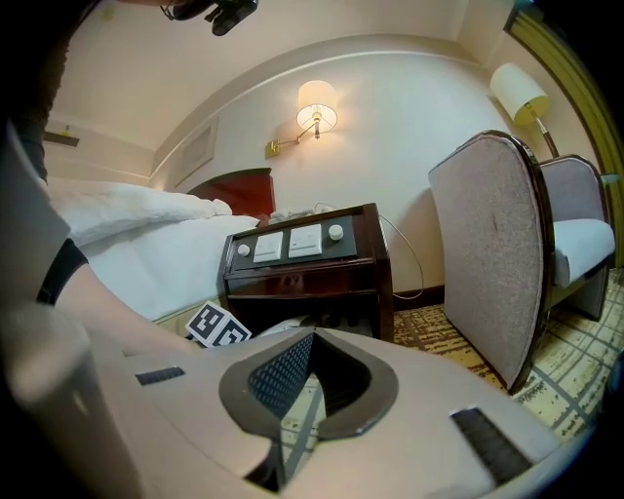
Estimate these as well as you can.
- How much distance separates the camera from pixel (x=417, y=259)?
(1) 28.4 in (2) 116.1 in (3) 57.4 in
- 1
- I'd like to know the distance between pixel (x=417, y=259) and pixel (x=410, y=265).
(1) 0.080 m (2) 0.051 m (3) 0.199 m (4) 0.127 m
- 2
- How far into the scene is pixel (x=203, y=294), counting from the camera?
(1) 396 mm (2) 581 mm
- 1
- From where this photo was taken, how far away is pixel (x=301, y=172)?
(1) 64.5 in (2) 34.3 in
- 2
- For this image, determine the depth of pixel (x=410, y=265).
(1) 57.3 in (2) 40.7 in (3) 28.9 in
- 3
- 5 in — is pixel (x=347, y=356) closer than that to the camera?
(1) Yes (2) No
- 1
